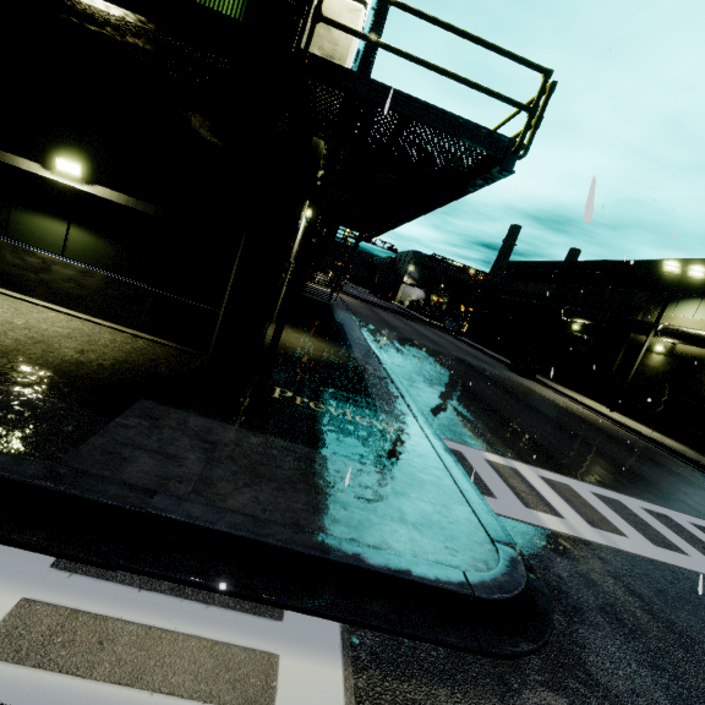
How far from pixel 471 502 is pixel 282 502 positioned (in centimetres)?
312

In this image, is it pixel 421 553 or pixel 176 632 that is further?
pixel 421 553

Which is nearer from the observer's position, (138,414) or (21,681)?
(21,681)

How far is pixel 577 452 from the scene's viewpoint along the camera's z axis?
12.9m

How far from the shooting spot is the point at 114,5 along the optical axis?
4592 mm

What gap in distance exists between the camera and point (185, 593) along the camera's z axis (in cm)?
320

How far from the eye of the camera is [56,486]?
3.39 meters

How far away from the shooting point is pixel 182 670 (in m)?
2.65

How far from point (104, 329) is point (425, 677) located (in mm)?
8114

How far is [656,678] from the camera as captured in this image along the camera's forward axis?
423cm

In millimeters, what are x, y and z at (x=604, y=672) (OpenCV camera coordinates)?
(2534, 3237, 4044)

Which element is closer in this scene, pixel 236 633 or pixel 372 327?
pixel 236 633

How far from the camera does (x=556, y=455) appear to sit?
37.9ft

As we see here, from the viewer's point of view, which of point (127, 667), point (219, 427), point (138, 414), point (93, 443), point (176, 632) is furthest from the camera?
point (219, 427)

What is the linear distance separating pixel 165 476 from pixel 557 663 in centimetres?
435

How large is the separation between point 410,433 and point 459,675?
481 cm

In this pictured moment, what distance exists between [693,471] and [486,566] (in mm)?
17938

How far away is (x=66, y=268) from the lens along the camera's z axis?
318 inches

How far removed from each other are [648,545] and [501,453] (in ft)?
10.4

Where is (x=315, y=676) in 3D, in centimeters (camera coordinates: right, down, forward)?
(-28, 243, 294)

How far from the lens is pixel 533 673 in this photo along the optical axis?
3704 mm

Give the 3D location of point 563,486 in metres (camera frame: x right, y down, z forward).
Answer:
(4.84, 3.10, 9.15)

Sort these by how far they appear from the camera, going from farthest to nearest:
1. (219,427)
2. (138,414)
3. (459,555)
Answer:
(219,427), (138,414), (459,555)
